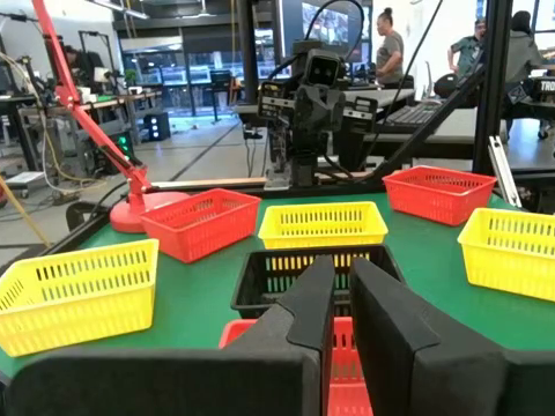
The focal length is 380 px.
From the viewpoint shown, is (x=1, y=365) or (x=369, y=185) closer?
(x=1, y=365)

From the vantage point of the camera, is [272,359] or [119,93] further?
[119,93]

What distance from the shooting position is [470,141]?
888mm

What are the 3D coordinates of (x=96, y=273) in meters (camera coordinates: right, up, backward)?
(-0.208, -0.076, -0.448)

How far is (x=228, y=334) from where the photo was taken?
27.4 cm

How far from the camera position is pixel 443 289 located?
1.311ft

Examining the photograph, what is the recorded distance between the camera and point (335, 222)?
0.53m

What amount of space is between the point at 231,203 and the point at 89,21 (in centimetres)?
592.2

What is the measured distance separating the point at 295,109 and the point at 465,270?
0.32m

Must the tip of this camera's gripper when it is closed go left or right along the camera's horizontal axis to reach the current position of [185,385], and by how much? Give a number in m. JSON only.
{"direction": "left", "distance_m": 0.027}

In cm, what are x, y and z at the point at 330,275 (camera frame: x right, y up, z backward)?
(1.3, -1.6, -8.9)

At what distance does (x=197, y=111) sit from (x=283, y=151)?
530.5cm

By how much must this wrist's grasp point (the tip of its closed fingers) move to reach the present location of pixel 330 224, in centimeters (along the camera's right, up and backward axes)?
(5.8, -0.4, -42.5)

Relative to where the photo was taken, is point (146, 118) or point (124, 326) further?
point (146, 118)

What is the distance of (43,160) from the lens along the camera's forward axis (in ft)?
14.78

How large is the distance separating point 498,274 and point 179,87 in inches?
228.67

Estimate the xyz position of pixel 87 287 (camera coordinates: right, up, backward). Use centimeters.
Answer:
(-21.9, -9.2, -44.8)

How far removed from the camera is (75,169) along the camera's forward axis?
189.03 inches

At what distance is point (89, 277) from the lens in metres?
0.45

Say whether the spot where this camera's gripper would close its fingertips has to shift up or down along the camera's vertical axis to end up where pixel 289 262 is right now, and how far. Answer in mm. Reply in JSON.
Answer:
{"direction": "down", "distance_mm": 40}

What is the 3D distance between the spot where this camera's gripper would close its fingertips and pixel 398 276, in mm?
240

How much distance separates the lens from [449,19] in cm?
484.7

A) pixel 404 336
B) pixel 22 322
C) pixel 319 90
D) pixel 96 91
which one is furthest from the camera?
pixel 96 91

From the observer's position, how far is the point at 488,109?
67.9 centimetres

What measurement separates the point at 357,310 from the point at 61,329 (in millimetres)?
358

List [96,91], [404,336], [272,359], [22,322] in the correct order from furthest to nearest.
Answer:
[96,91], [22,322], [404,336], [272,359]

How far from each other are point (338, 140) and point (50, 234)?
279.8 cm
